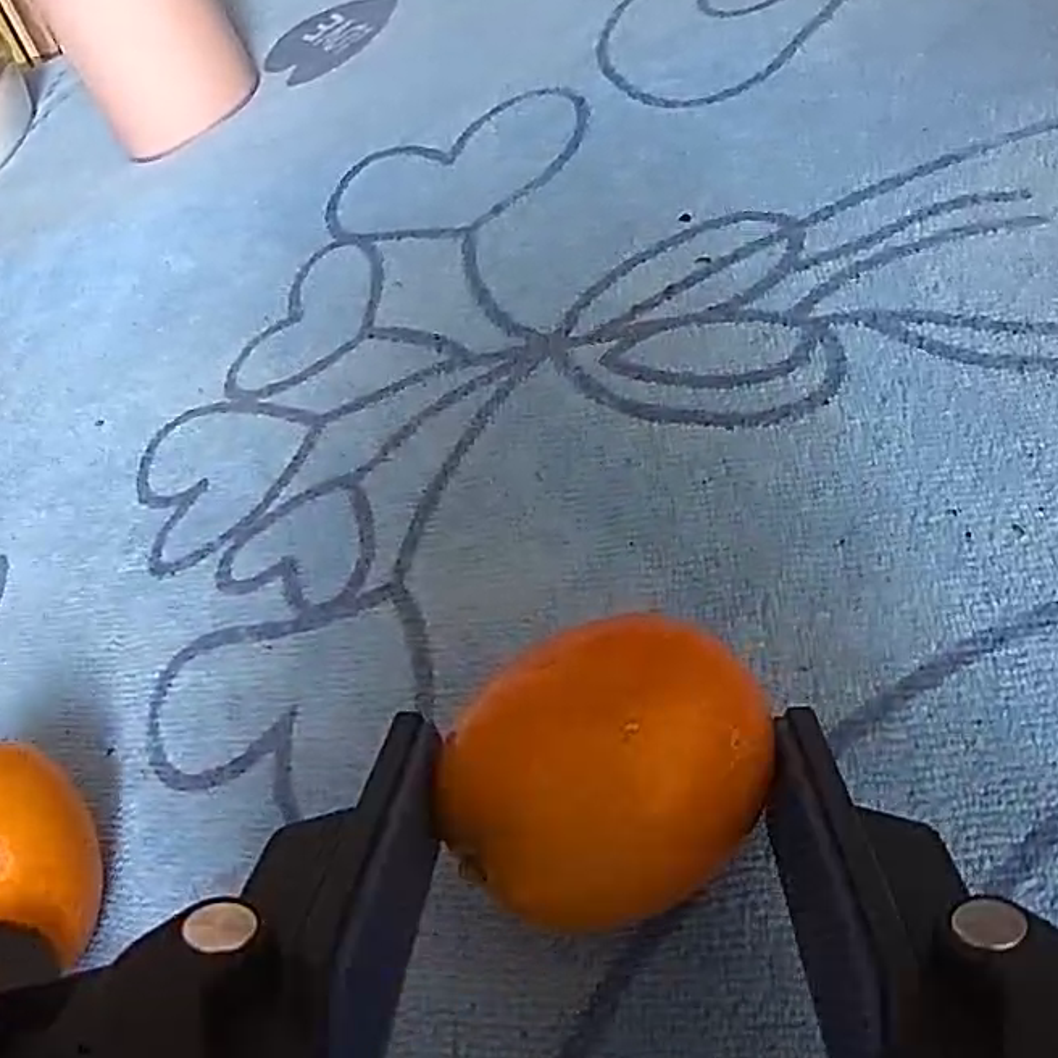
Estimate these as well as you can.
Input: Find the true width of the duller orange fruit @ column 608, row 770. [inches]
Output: 1.5 inches
